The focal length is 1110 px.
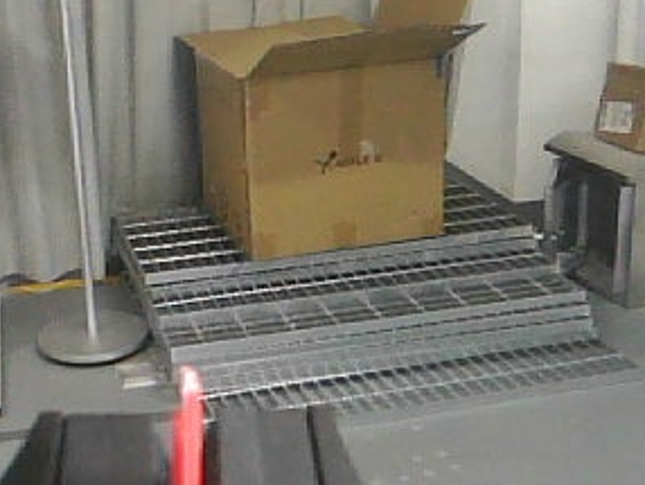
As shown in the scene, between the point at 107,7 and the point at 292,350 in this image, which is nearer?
the point at 292,350

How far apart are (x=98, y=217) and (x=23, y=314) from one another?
32.9 cm

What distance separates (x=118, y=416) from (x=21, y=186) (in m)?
2.832

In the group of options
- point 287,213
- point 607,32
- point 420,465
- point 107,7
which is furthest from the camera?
point 607,32

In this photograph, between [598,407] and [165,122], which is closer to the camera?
[598,407]

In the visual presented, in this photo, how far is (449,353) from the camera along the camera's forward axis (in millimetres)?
2490

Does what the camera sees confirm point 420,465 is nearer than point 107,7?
Yes

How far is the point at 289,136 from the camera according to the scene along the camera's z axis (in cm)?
246.8

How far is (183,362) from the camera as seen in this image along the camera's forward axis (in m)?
2.250

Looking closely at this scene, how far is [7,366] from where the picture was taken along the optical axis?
250.2 centimetres

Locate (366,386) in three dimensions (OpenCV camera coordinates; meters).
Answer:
(0.090, 0.303, 2.382)

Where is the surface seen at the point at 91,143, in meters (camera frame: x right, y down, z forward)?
(-0.597, -0.258, 2.831)

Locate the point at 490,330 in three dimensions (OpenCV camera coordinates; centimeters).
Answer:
(36.2, 19.1, 251.1)

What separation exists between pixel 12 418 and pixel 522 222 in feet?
4.264

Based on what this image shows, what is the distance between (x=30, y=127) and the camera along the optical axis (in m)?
2.800

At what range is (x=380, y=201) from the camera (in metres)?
2.594

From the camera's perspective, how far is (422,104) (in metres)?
2.560

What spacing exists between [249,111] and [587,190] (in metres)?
0.937

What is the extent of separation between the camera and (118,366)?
8.179 ft

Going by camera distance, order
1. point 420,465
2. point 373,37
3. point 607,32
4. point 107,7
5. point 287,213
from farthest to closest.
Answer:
point 607,32
point 107,7
point 287,213
point 373,37
point 420,465

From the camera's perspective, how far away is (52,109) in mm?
2813

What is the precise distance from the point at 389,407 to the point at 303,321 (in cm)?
26.4

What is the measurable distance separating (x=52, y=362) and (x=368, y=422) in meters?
0.749
